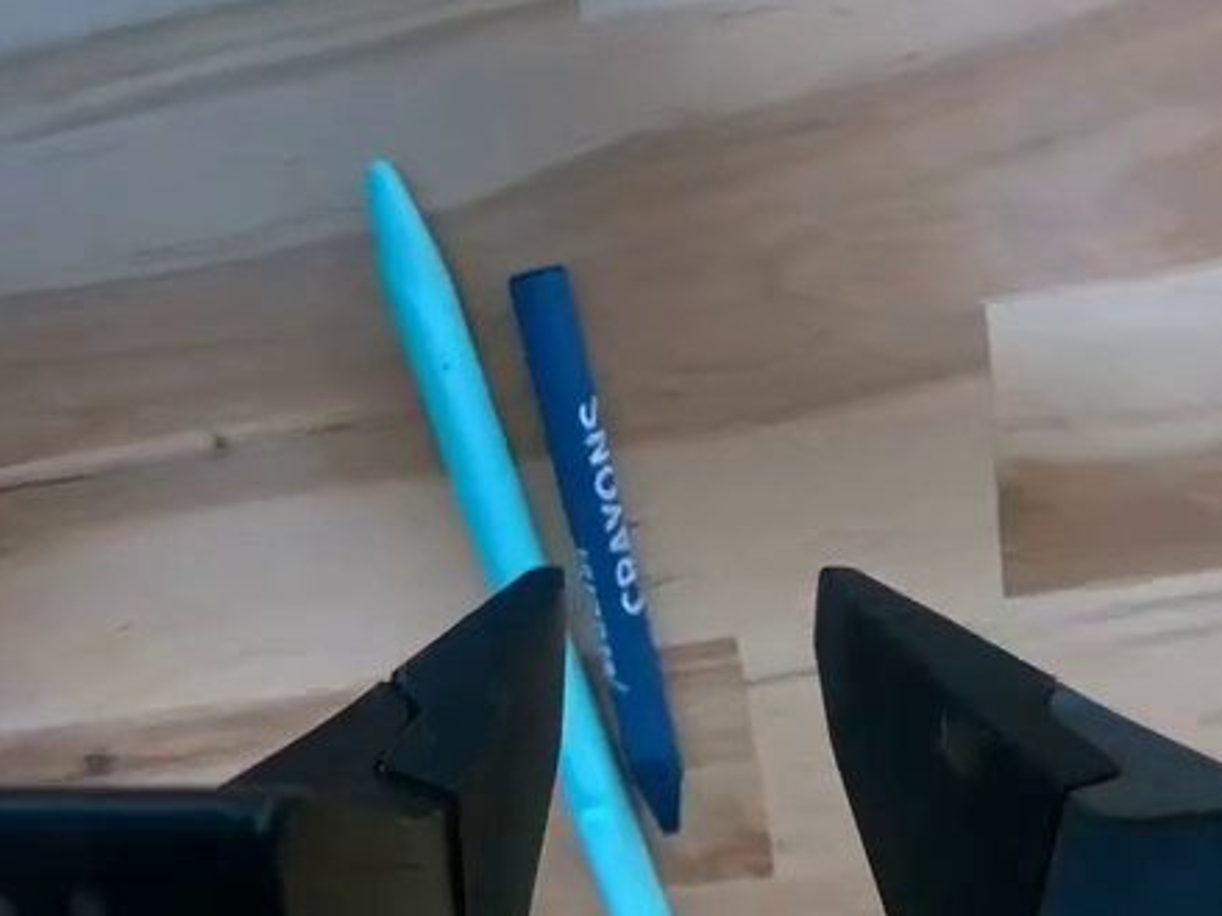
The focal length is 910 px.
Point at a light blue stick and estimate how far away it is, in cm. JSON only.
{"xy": [471, 477], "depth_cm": 13.1}
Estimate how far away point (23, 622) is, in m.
0.146
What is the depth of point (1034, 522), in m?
0.132
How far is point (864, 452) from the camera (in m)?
0.131
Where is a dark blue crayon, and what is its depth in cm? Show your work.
Location: (594, 572)
Endpoints: (536, 271), (669, 832)
Apparent size = sqrt((669 - 536)**2 + (832 - 271)**2) = 577 px
Real size ~ 9.0 cm
Depth = focal length * real size / apparent size = 910 * 9.0 / 577 = 14.2 cm
